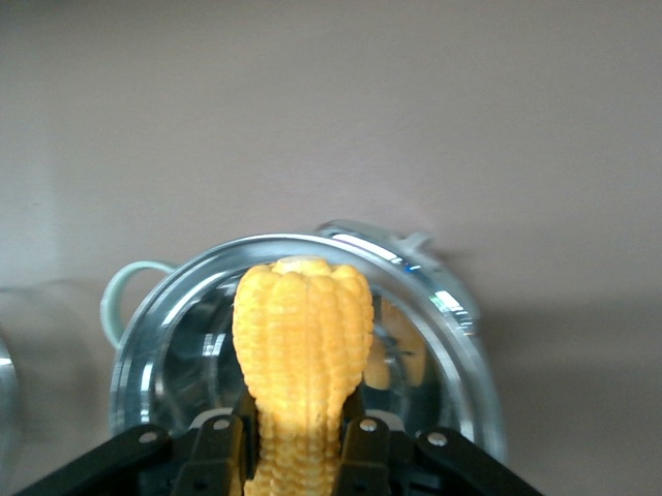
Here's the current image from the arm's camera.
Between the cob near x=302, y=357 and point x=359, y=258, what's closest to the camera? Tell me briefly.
The cob near x=302, y=357 is closest.
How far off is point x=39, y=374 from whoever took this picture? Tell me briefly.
17.4 inches.
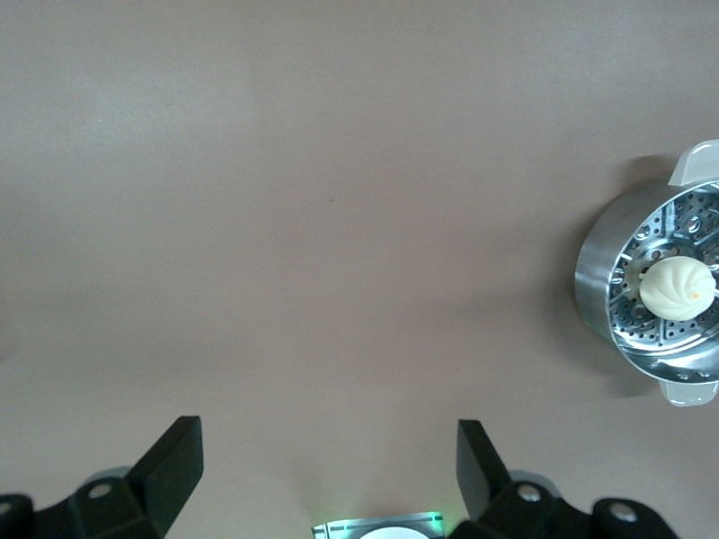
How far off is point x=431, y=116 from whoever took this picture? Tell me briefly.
19.5 inches.
